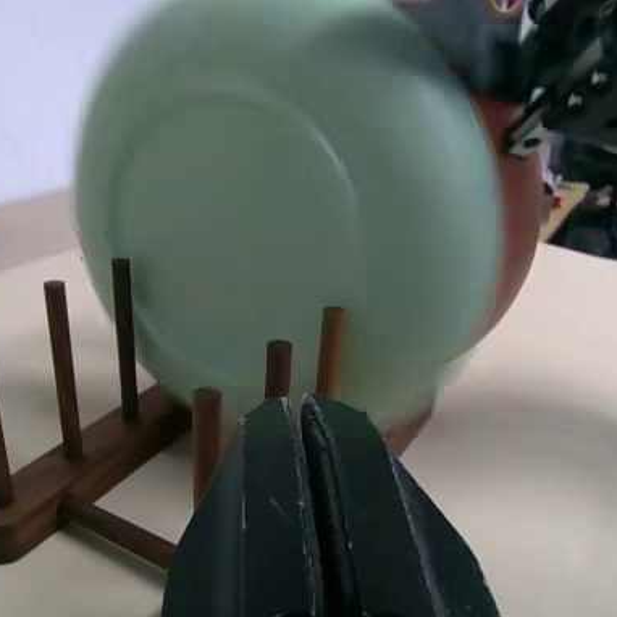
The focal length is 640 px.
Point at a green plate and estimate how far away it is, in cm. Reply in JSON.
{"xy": [286, 162], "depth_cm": 22.2}
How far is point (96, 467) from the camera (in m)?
0.274
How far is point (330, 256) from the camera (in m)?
0.227
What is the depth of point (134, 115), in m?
0.248
